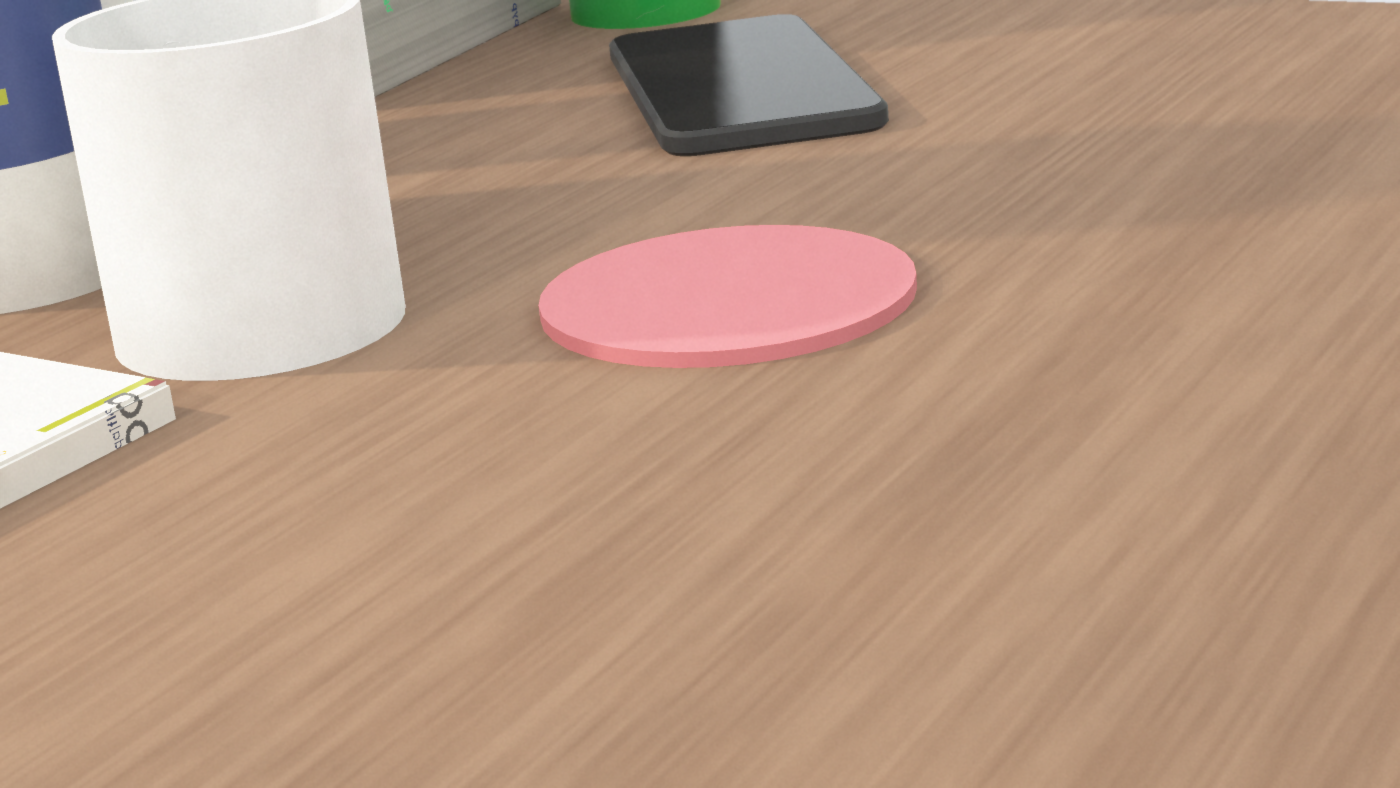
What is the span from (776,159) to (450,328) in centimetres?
15.7

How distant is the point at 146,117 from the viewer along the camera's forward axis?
0.542m

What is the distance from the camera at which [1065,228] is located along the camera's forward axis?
615 mm

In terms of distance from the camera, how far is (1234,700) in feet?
1.238

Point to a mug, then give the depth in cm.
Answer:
[232,183], 54.8 cm

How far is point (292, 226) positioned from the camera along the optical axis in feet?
1.826

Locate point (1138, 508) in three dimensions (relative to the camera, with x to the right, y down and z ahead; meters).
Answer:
(0.086, 0.022, 0.449)

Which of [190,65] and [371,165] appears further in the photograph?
[371,165]

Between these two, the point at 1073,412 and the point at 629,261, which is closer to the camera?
the point at 1073,412

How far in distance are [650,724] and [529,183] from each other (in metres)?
0.341

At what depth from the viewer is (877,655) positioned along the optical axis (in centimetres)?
40.3

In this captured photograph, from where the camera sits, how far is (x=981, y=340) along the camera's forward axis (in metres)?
0.543

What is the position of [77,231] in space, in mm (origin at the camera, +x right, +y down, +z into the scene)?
(-173, -45, 635)

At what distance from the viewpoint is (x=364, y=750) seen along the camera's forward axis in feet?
1.276

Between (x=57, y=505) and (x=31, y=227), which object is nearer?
(x=57, y=505)

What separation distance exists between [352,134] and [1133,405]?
0.204 metres

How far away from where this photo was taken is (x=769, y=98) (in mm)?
741

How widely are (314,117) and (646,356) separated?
100 mm
